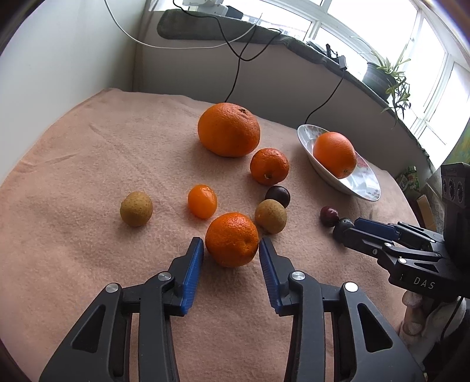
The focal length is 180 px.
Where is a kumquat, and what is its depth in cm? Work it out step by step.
Pixel: (203, 200)
Opposite edges: (202, 184), (202, 219)
Apparent size = 219 - 184 = 35 px
Physical size ≈ 2.9 cm
Depth = focal length · physical size / apparent size = 180 · 2.9 / 35 = 14.9 cm
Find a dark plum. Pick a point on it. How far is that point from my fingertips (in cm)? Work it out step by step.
Where the fingertips would meet: pixel (231, 242), depth ≈ 13.1 cm
Dark plum: pixel (278, 196), depth ≈ 16.7 cm
Ahead = object depth - fingertip depth = 16.7 - 13.1 = 3.6 cm
Right of the fingertips ≈ 4.4 cm
Down from the fingertips ≈ -3.4 cm
Total distance = √(ahead² + right² + down²) = √(3.6² + 4.4² + (-3.4)²) = 6.6 cm
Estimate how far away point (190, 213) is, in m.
0.145
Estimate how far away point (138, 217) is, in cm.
11.2
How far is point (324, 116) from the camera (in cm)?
44.2
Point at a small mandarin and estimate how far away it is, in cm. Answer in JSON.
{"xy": [232, 234], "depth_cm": 10.6}
